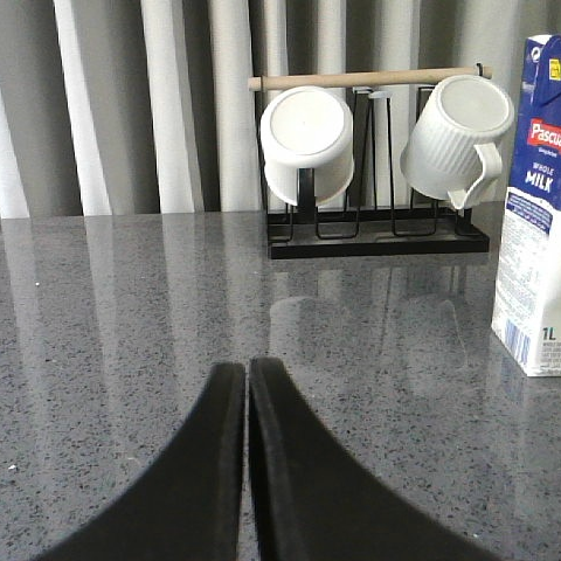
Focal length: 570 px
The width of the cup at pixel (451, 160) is 0.082 m.
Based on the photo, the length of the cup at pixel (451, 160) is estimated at 0.116 m.
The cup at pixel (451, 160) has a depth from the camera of 0.528 m.
